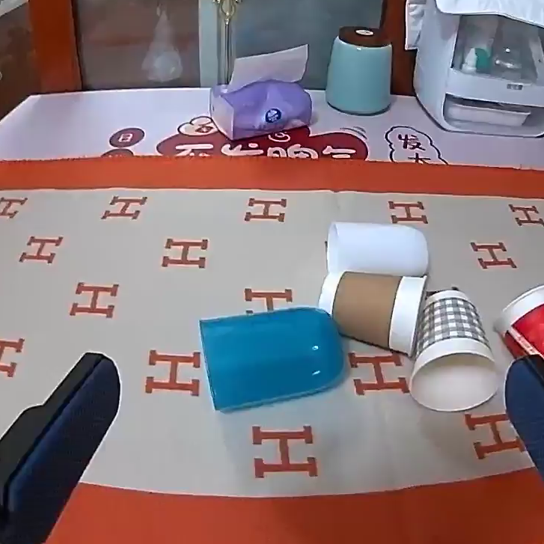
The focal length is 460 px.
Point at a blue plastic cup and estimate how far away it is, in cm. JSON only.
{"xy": [270, 358], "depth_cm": 32.5}
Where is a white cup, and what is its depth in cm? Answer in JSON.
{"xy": [377, 249], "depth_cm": 41.6}
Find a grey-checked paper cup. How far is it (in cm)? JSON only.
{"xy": [452, 350], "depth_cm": 31.5}
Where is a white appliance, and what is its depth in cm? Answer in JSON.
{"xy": [497, 58], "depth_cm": 67.1}
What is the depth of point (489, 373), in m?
0.320
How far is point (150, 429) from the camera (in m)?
0.313
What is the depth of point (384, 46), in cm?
69.9
